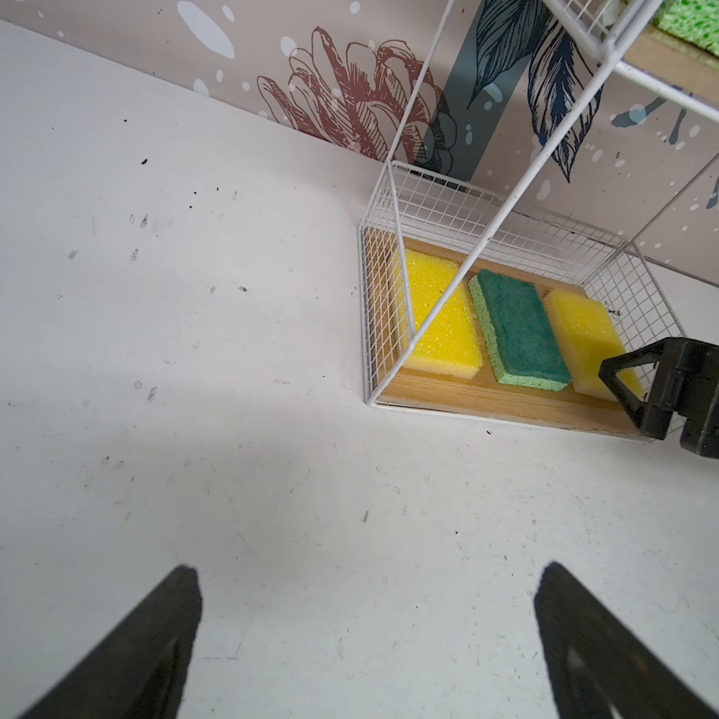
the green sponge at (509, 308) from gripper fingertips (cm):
34.2
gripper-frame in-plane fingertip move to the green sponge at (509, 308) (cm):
right 14.4 and down 5.4
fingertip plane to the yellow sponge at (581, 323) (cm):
32.8
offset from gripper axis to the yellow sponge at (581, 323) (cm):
right 23.2 and down 7.9
